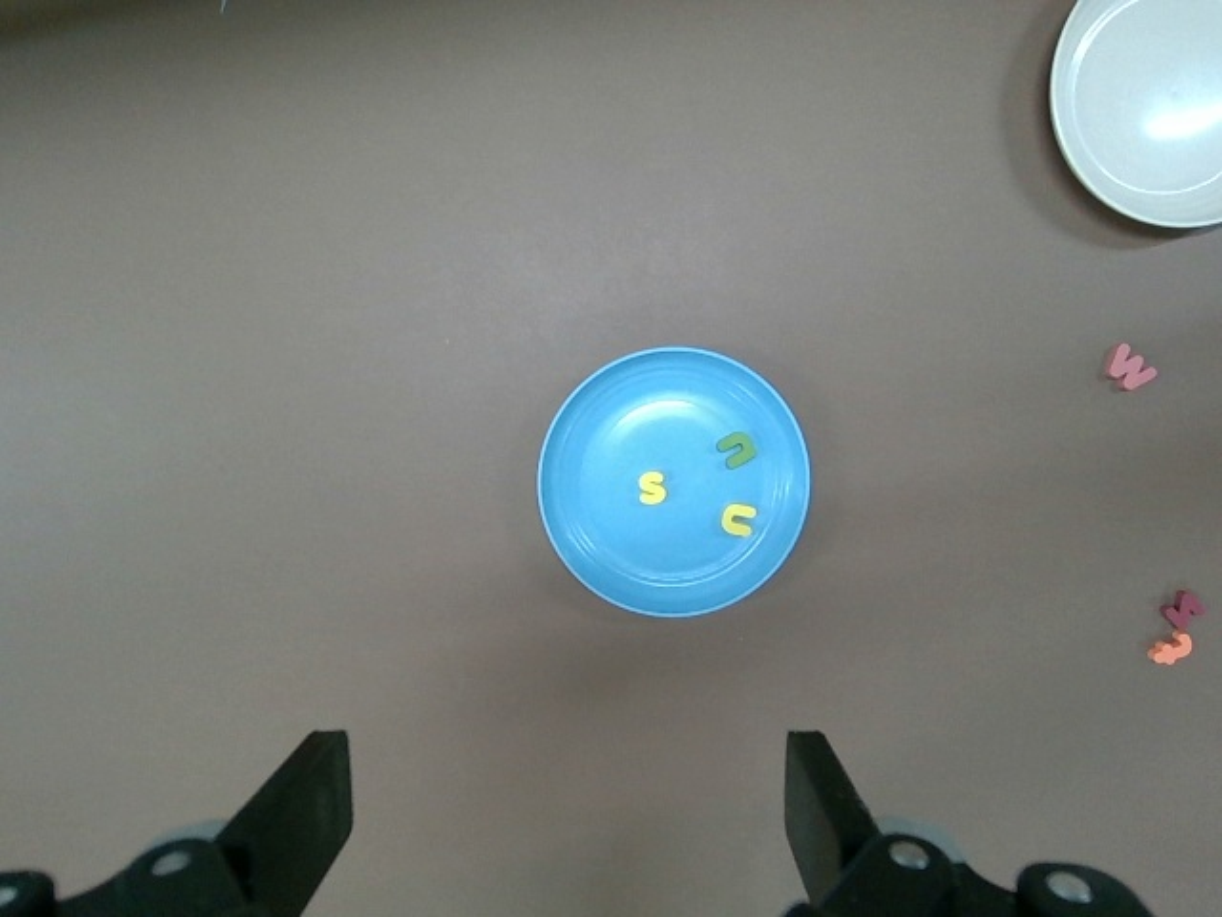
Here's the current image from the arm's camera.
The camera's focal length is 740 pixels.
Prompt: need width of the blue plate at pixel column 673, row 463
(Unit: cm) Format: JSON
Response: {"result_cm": 19.6}

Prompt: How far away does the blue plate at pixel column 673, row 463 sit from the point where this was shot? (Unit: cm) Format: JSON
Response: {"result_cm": 55.2}

